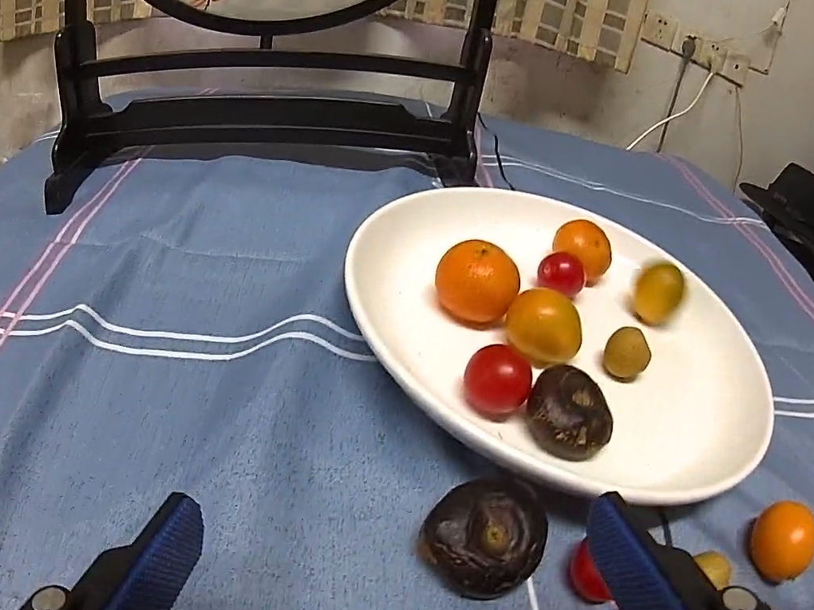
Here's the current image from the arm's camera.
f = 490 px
Q1. Poking the white plate @ x=695, y=420 so it moves away from the image's vertical centre line: right or left side?
A1. Left.

Q2. When a scanner sweeps this picture from top to bottom, does it reach the red tomato @ x=495, y=377 earlier than the dark wrinkled fruit @ x=482, y=536?
A2. Yes.

